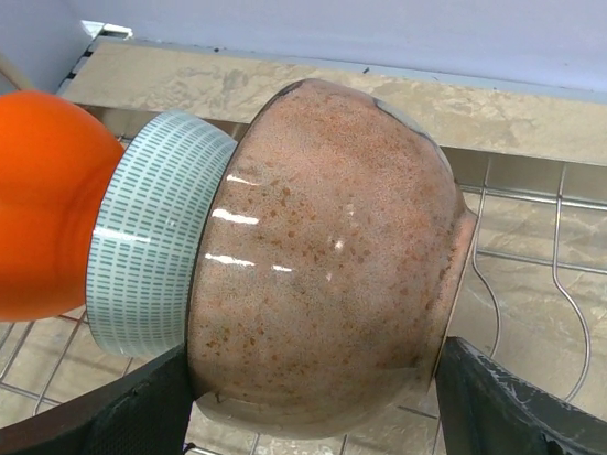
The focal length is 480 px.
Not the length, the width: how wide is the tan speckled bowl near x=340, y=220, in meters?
Approx. 0.070 meters.
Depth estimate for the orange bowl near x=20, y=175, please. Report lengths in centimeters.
Approx. 18.9 centimeters.
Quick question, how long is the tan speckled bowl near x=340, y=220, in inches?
Approx. 4.0 inches.
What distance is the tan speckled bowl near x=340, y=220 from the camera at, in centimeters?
Approx. 12.2 centimeters.
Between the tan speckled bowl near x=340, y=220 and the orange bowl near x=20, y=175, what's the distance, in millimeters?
Approx. 149 millimeters.
